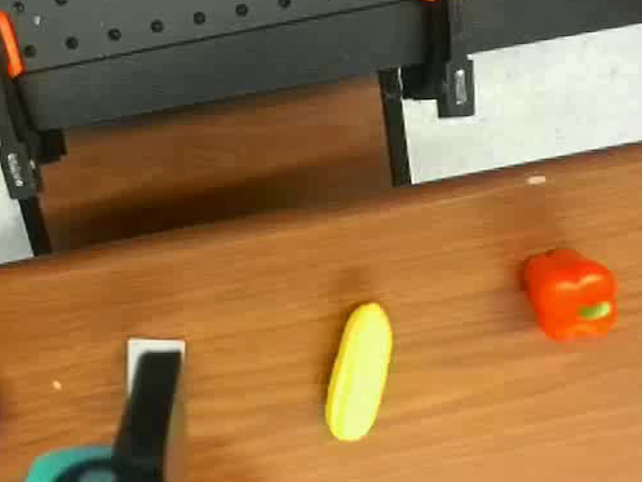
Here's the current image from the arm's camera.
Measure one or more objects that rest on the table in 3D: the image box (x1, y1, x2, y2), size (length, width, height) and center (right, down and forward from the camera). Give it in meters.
- red bell pepper: [522, 248, 617, 341], [0.042, 0.041, 0.053], [0.149, 0.029, 0.586] m

